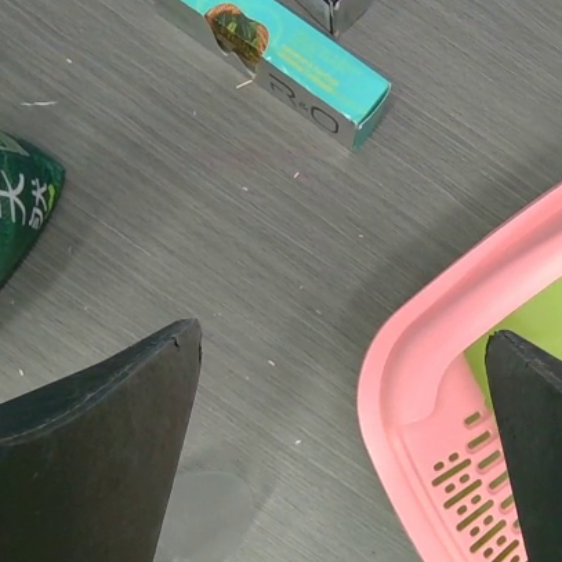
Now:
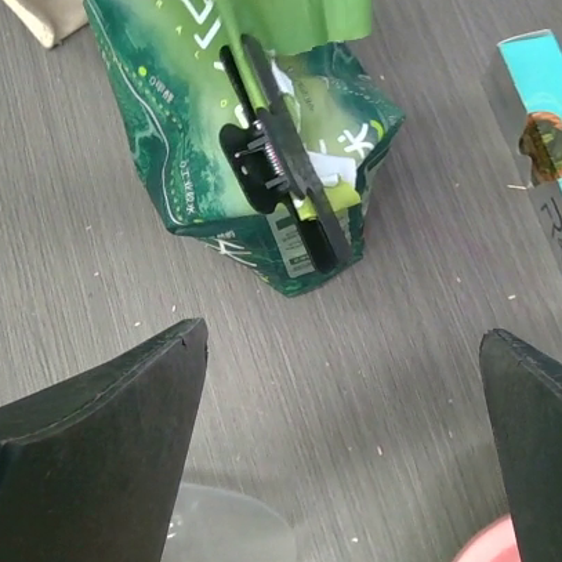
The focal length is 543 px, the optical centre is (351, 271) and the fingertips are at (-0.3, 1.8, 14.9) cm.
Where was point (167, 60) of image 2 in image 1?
out of view
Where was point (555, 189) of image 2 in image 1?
[266, 65]
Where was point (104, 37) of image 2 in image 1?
out of view
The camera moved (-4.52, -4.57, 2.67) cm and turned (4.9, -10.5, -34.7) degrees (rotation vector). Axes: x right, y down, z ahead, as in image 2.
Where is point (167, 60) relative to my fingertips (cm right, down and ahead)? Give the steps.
Match in image 1: out of view, so can't triangulate
Depth: about 25.9 cm
Right of the camera = (x - centre x) * depth / focal length = (167 - 351) * 25.9 / 543 = -8.8 cm
Down from the camera = (y - centre y) * depth / focal length = (60 - 271) * 25.9 / 543 = -10.1 cm
From the fingertips = (right, down, depth) - fingertips = (-8.8, -10.1, 25.9) - (-0.3, 1.8, 14.9) = (-8.5, -11.9, 11.0) cm
Between the fingers? no
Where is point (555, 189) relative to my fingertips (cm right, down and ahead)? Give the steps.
Match in image 1: (266, 65)
Lens distortion: small
Without the rotation = (266, 65) rotated by (-4.9, 10.5, 34.7) degrees = (477, 130)
Shift in x = 477 - 555 = -78 px
Pixels from centre = 477 - 351 = 126 px
Depth = (focal length * move right - pixels from centre * move ahead) / shift = (543 * (-4.52) - 126 * 2.67) / (-78) = (-2454.36 - 336.42) / (-78) = -2790.78 / (-78) = 35.8 cm
Right of the camera: about 13.6 cm
Down from the camera: about -5.4 cm
From the fingertips = (right, down, depth) - fingertips = (13.6, -5.4, 35.8) - (-0.3, 1.8, 14.9) = (13.9, -7.2, 20.9) cm
Between the fingers? no
